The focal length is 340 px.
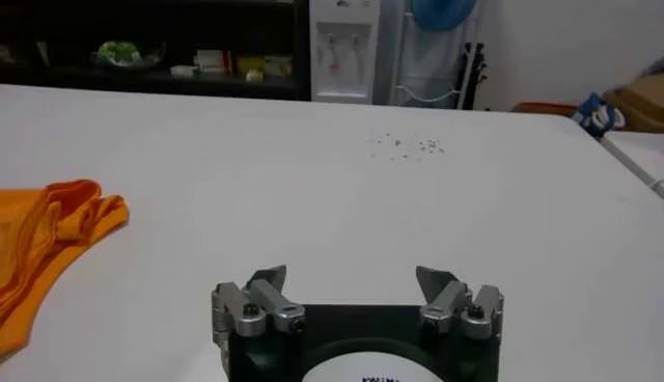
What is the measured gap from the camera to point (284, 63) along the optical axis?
72.04 inches

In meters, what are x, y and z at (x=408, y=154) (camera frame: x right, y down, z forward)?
(0.114, -0.066, 0.529)

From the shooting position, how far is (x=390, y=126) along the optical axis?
0.60 m

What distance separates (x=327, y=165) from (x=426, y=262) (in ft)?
0.69

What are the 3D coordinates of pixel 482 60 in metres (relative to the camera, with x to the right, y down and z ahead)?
(0.783, -0.717, 1.789)

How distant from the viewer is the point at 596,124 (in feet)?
5.30

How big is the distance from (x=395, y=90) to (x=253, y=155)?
1.47 meters

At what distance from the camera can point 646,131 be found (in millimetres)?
1545

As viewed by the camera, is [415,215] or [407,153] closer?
[415,215]

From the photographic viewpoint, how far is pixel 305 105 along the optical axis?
66.7cm

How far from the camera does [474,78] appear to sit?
5.811 feet

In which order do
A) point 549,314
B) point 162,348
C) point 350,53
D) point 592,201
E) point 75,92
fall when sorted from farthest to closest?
point 350,53 → point 75,92 → point 592,201 → point 549,314 → point 162,348

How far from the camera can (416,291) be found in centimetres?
32.7

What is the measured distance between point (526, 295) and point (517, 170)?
0.23 meters

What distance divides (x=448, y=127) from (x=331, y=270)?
38.7cm

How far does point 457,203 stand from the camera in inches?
17.12

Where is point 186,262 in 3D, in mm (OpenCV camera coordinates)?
(-151, 66, 347)

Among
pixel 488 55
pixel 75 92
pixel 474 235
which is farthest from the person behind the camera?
pixel 488 55

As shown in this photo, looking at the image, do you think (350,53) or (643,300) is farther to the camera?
(350,53)

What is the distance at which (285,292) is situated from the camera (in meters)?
0.32

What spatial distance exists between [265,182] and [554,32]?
6.222 ft

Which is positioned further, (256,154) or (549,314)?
(256,154)

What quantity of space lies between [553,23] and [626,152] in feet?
4.96
